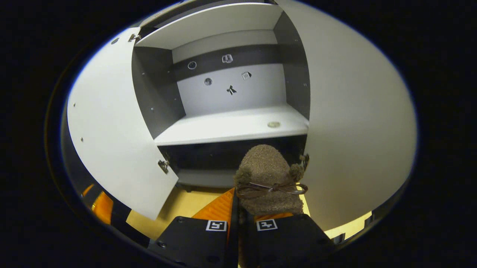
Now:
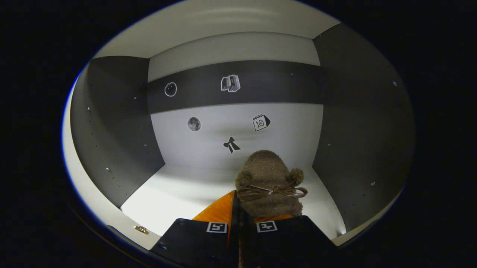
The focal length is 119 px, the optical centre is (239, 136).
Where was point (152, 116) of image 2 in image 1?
[178, 82]
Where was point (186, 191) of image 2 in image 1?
[206, 118]
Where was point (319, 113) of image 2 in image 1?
[280, 68]
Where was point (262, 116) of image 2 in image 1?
[246, 72]
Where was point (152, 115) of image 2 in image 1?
[178, 82]
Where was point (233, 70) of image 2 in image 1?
[228, 52]
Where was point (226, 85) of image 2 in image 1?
[225, 59]
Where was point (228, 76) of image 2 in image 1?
[225, 55]
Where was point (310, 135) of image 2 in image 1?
[278, 81]
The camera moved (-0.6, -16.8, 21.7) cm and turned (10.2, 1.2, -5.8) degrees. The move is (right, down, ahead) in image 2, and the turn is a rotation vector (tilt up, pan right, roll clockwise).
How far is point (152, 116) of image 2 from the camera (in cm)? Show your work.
Same point in image 1: (178, 82)
Lens distortion: too large to triangulate
Depth by eye ≈ 29.7 cm
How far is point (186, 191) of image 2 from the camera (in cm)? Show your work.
Same point in image 1: (206, 118)
Lens distortion: too large to triangulate
Depth by eye ≈ 24.5 cm
